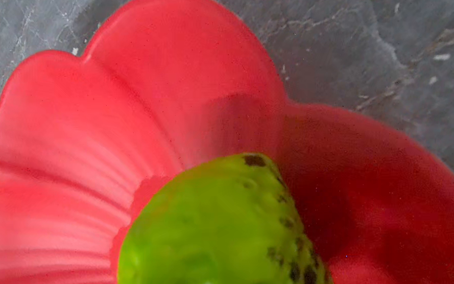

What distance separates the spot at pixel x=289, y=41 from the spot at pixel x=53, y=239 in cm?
about 16.0 centimeters
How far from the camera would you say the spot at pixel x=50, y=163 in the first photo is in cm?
about 17.4 centimeters
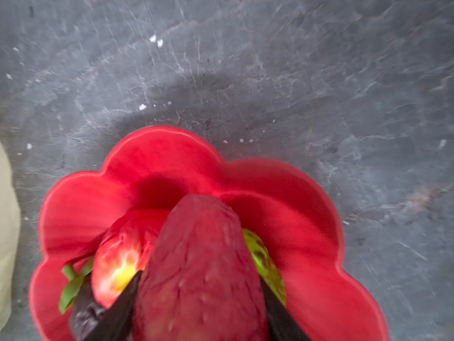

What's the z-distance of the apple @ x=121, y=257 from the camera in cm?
about 11.0 centimeters
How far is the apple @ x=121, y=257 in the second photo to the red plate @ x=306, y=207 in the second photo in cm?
about 11.8 centimeters
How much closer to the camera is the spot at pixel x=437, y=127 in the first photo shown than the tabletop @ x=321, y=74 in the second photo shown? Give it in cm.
3.7 centimeters
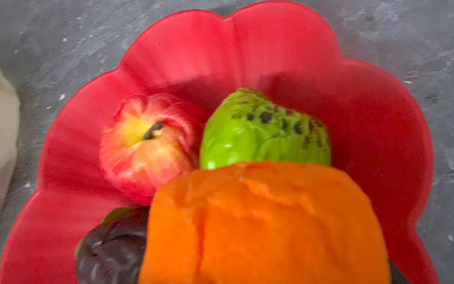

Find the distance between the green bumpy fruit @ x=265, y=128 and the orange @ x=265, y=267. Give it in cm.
about 9.8 centimeters
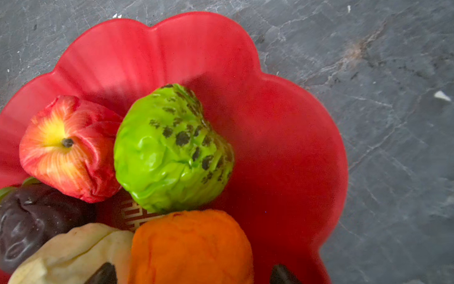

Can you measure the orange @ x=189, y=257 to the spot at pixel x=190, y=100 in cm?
about 7.6 centimeters
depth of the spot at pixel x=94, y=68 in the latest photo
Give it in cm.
about 16.1 centimeters
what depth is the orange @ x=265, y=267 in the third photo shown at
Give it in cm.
about 7.1 centimeters
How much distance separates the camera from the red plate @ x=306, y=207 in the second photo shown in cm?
about 12.5 centimeters
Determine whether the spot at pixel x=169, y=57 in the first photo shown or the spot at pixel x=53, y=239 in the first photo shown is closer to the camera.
the spot at pixel x=169, y=57 in the first photo shown
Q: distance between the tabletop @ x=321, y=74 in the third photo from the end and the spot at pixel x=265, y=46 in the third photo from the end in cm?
about 4.6 centimeters
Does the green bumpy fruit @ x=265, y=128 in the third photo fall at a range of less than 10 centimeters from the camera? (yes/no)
no
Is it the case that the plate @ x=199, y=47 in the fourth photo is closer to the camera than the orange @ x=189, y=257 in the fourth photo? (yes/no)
no
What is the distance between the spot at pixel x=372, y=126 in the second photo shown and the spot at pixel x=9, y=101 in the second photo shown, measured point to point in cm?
about 33.9 centimeters
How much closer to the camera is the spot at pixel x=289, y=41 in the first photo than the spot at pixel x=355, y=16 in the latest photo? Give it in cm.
4.1 centimeters
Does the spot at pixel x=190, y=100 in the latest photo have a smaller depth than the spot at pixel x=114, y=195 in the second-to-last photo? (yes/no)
yes
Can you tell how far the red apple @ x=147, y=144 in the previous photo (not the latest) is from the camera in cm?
about 19.4 centimeters
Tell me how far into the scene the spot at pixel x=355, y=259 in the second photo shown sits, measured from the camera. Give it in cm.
about 17.2 centimeters
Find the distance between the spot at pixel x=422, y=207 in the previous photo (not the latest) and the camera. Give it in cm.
about 14.2 centimeters
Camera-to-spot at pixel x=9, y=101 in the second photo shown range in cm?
about 17.1 centimeters
